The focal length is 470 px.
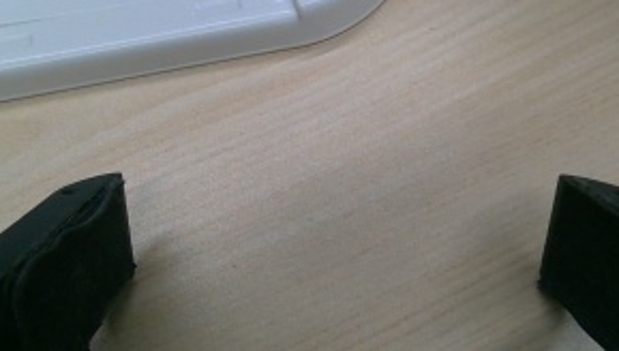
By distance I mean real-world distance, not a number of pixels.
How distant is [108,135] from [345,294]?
70 mm

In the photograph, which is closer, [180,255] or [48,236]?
[48,236]

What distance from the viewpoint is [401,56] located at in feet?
0.42

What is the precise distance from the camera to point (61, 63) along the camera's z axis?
0.374 ft

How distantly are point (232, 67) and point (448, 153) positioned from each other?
0.06 m

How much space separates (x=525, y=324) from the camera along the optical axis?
9.7 centimetres

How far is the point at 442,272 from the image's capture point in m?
0.10

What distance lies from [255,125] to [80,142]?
44mm

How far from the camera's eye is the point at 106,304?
8.0 centimetres

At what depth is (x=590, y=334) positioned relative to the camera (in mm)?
79

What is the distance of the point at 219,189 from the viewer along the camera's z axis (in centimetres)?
10.9

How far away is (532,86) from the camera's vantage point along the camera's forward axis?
124 millimetres

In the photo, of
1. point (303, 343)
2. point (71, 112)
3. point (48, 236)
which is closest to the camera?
point (48, 236)

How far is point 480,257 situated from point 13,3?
0.443 feet

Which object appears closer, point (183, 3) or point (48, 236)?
point (48, 236)

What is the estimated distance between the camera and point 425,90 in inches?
4.84

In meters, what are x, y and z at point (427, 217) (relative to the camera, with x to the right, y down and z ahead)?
(0.027, 0.010, 0.107)

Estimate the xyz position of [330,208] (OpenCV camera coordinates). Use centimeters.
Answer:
(0.5, 0.8, 10.8)

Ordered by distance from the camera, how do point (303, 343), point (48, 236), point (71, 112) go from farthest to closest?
point (71, 112)
point (303, 343)
point (48, 236)

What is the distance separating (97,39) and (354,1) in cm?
6.7

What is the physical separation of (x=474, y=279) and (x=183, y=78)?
0.09 meters

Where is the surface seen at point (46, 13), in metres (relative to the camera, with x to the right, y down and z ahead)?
(-0.070, -0.043, 0.120)
